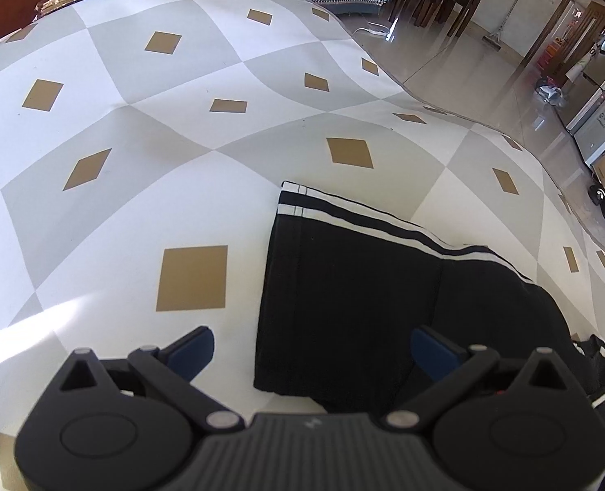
> How far away does the surface at (528,184) sit from the point where this was shot in inches?
15.4
> Is the surface at (359,39) nearer to the camera than the surface at (112,192), or the other way round?
surface at (112,192)
> What is the depth value of the surface at (521,44) in inches?
105.0
> Does the surface at (305,48) appear deeper in the image than the surface at (419,144)? True or false?
true
